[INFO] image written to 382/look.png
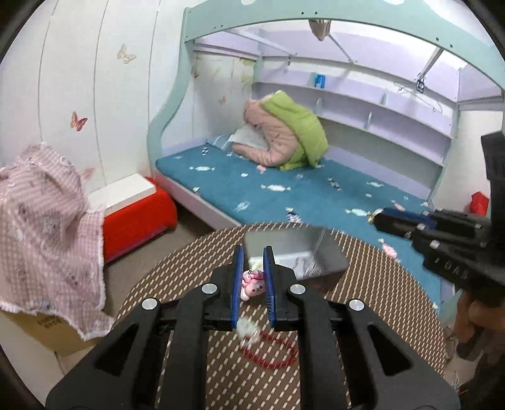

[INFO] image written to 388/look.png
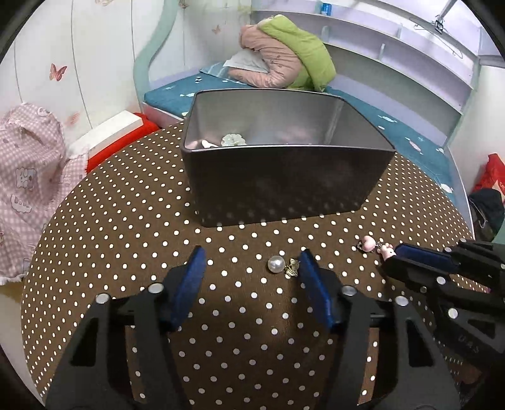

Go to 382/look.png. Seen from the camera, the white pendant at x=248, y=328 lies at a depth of 218 mm.
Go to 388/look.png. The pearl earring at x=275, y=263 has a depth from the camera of 118 mm.
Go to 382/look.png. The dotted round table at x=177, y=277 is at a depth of 281 mm.
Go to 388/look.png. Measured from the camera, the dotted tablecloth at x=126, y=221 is 137 mm away.
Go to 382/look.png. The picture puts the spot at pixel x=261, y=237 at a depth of 300 mm.
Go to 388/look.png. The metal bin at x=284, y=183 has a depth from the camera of 115 mm.
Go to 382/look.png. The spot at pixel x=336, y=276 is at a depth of 248 mm.
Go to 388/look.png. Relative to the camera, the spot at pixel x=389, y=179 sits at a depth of 189 mm.
